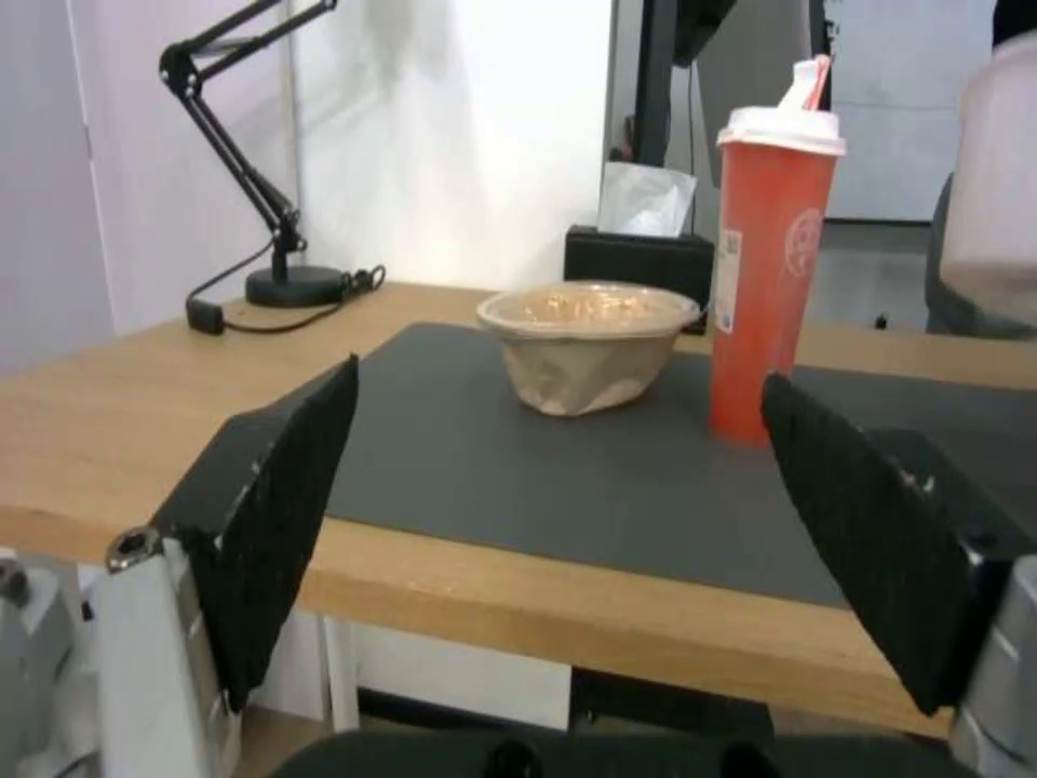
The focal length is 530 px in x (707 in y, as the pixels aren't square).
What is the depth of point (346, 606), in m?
0.285
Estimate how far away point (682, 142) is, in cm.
261.3
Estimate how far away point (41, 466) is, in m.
0.356
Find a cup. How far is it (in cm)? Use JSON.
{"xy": [779, 152], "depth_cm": 35.9}
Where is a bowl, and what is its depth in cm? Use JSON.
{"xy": [584, 344], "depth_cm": 40.5}
